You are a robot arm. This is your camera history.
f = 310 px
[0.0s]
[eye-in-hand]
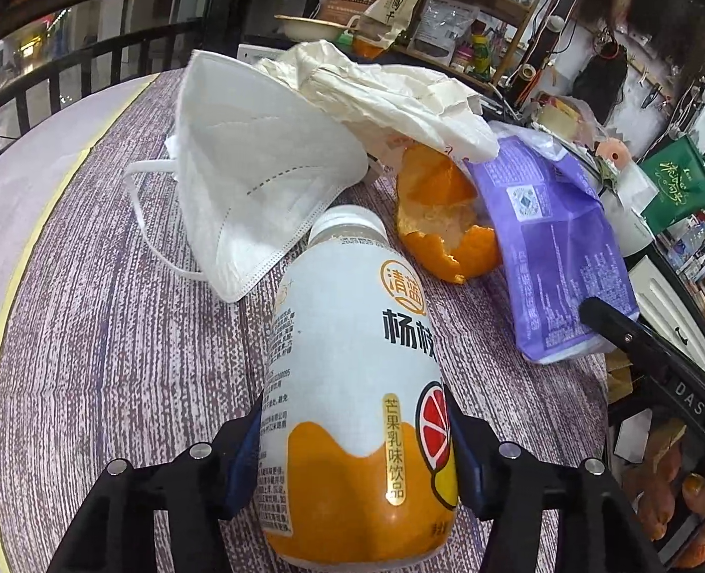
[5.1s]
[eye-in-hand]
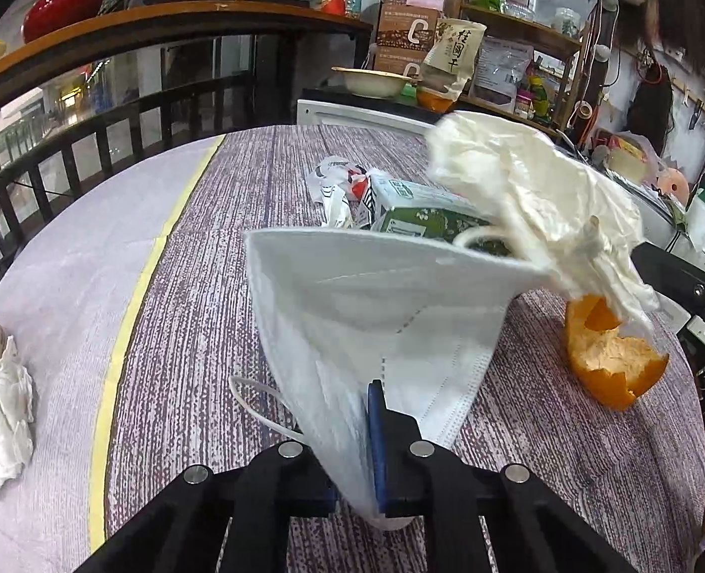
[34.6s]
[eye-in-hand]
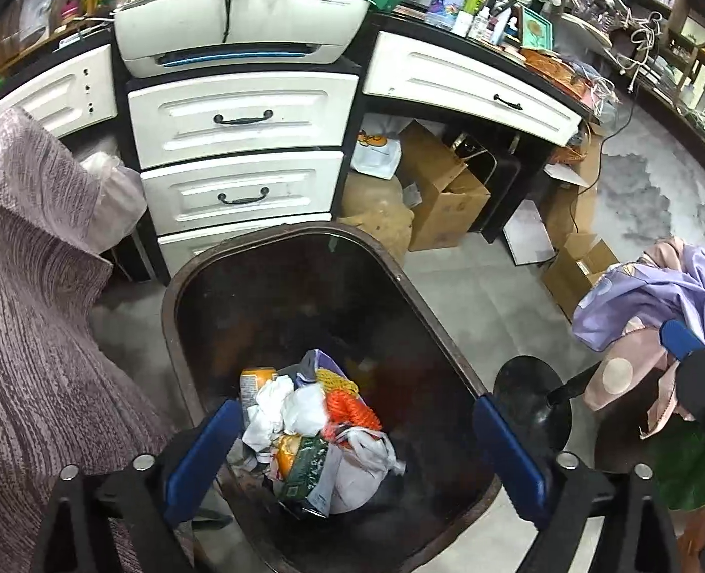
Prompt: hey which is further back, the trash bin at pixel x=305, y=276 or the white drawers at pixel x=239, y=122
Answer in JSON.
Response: {"value": "white drawers"}

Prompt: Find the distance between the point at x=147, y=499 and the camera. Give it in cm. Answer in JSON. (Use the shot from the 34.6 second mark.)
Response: {"value_cm": 4.7}

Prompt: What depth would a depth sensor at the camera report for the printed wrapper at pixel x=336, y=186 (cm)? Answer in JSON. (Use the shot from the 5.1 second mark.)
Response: {"value_cm": 26.5}

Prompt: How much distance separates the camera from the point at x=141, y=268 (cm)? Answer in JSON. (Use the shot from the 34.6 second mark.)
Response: {"value_cm": 74.7}

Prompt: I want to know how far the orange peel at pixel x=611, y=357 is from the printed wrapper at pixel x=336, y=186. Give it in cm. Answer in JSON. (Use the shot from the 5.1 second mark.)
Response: {"value_cm": 25.0}

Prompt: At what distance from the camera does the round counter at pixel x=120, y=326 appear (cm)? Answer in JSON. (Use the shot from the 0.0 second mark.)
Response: {"value_cm": 12.3}

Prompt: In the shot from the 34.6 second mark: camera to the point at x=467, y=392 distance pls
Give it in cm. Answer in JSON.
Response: {"value_cm": 23.5}

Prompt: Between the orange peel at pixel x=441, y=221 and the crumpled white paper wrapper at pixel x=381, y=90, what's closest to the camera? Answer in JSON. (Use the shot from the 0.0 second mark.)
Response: {"value": "crumpled white paper wrapper"}

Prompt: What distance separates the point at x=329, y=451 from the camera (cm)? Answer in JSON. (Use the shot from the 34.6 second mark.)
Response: {"value_cm": 33.8}

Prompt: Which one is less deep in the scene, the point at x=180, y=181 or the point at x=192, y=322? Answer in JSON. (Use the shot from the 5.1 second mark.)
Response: {"value": "point at x=192, y=322"}

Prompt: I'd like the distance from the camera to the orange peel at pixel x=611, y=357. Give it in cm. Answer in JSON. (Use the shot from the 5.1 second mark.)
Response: {"value_cm": 12.9}

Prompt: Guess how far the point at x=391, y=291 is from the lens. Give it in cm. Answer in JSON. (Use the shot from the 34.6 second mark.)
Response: {"value_cm": 29.2}

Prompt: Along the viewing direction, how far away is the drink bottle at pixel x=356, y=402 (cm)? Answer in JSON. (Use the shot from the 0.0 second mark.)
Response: {"value_cm": 7.2}

